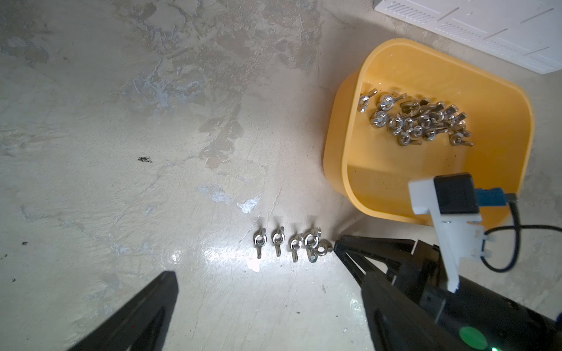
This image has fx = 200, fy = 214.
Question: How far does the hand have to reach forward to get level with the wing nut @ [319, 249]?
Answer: The gripper's remaining advance to be level with the wing nut @ [319, 249] is 5in.

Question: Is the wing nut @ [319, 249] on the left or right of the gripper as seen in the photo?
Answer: Aligning the TCP with the wing nut @ [319, 249] requires a shift to the right.

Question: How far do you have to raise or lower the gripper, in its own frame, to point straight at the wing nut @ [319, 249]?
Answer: The up/down move of the end effector in its own frame that lines it up with the wing nut @ [319, 249] is 5in down.

